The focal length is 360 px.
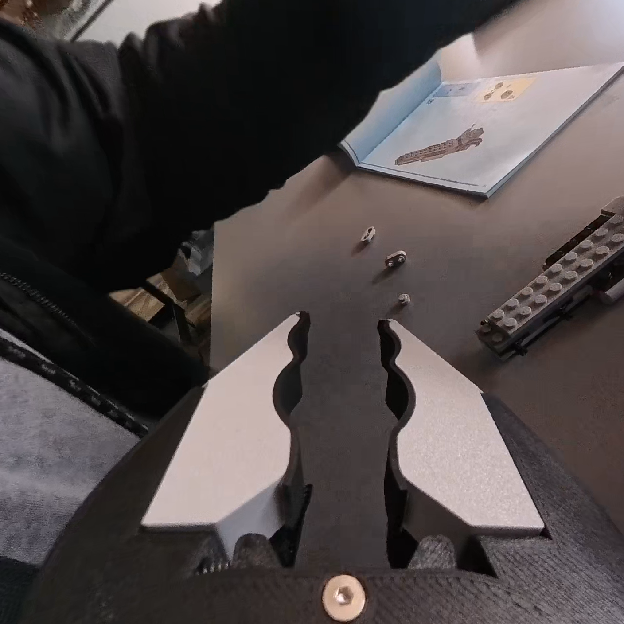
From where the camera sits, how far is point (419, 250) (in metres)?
0.254

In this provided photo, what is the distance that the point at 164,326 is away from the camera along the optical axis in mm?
2483

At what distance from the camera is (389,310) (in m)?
0.233

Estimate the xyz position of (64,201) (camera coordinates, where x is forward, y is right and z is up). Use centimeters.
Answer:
(27.4, -16.7, 7.2)

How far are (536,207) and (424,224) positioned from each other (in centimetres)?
7.7

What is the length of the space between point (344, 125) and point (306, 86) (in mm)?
39

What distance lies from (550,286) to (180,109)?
0.269m

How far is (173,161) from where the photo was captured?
0.301 m

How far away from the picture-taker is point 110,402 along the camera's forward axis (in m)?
0.239

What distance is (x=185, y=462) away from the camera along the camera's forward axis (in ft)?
0.242

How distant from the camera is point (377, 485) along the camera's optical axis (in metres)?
0.160

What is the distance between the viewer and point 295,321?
128 mm

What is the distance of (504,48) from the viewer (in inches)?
14.45

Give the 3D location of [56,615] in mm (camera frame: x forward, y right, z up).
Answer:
(50, -36, -44)

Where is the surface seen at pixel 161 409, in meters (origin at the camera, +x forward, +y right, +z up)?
(0.284, -0.115, -0.078)

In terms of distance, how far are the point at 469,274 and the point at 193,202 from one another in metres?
0.232

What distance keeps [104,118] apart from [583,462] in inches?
13.66

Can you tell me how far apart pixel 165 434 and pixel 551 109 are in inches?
12.57
